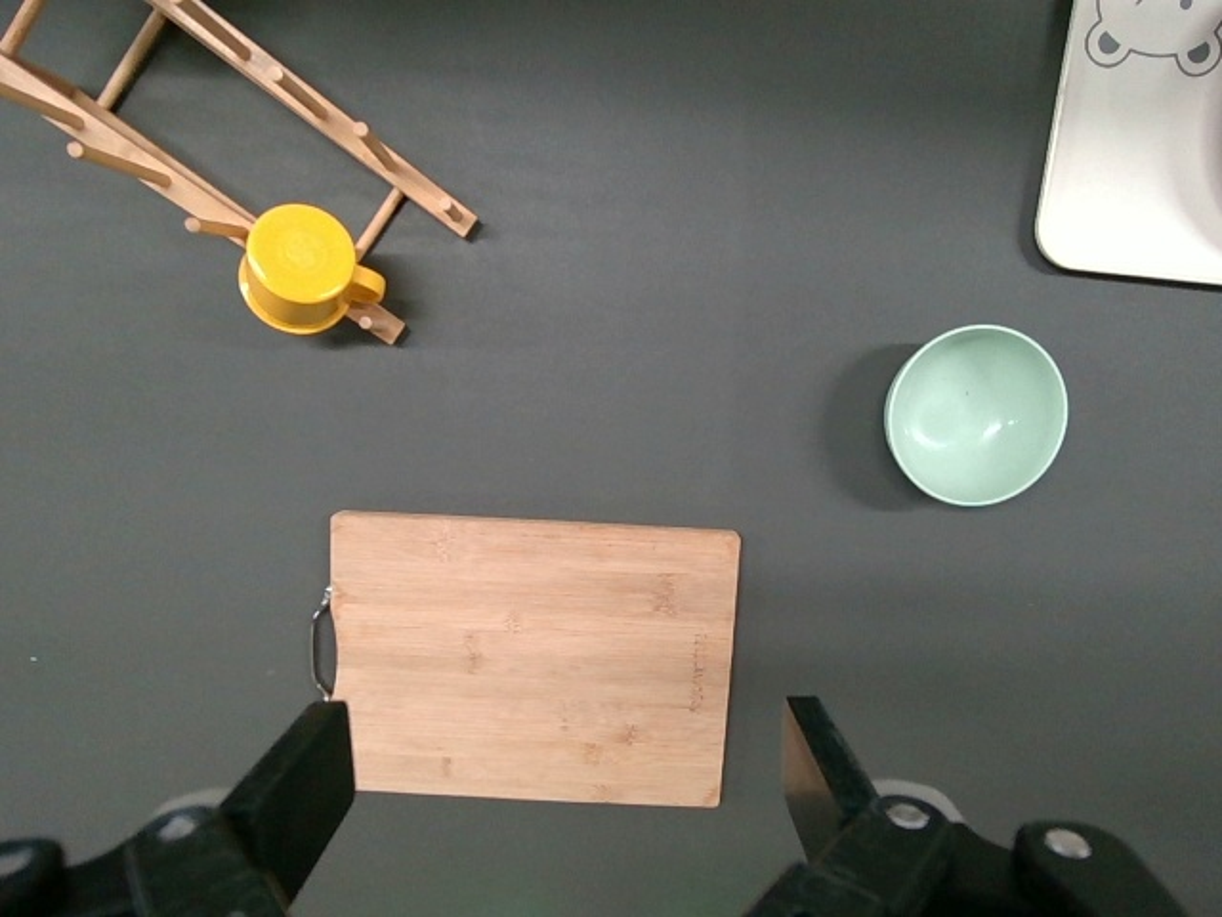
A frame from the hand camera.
Question: Which side of the image centre is crowded by the mint-green bowl near (x=978, y=402), right or left?
Answer: right

Question: Turn this picture through a half turn: is the mint-green bowl near (x=978, y=402) then on the right or left of it?
Answer: left

